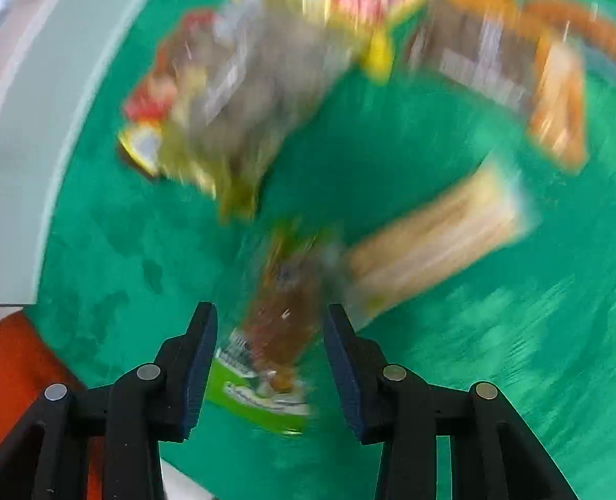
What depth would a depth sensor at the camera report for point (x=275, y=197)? approximately 16.5 cm
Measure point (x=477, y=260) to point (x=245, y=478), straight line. approximately 17.8 cm
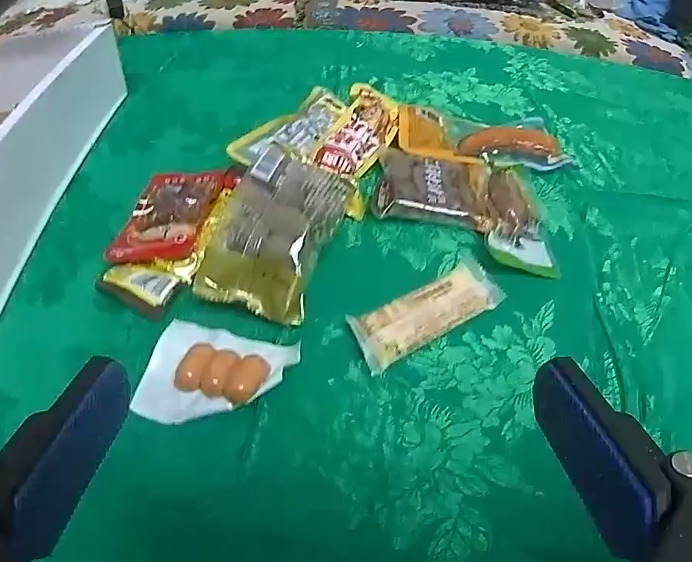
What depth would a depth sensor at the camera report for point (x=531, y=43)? approximately 81.6 cm
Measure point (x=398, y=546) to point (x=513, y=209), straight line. approximately 25.2 cm
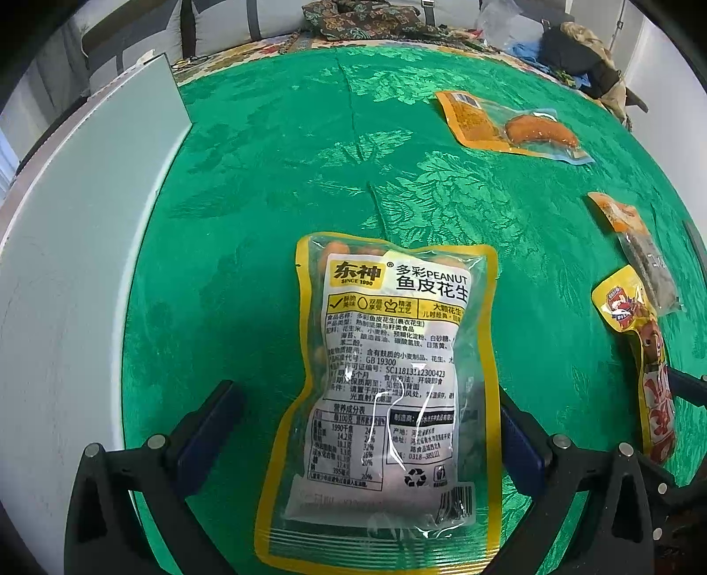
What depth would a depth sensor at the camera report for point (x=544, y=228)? approximately 14.3 cm
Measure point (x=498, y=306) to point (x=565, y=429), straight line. approximately 7.6 cm
